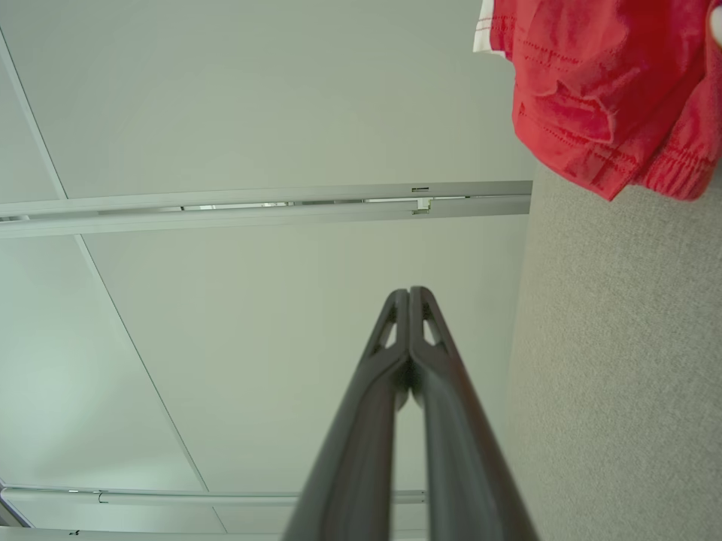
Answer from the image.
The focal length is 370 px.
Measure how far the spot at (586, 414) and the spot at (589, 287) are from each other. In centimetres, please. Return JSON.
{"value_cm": 9.1}
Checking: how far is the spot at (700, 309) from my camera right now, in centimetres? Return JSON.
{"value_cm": 14.3}
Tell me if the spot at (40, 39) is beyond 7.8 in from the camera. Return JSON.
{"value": true}
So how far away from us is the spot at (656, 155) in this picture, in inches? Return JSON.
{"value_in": 5.0}
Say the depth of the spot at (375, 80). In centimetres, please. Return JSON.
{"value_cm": 48.4}
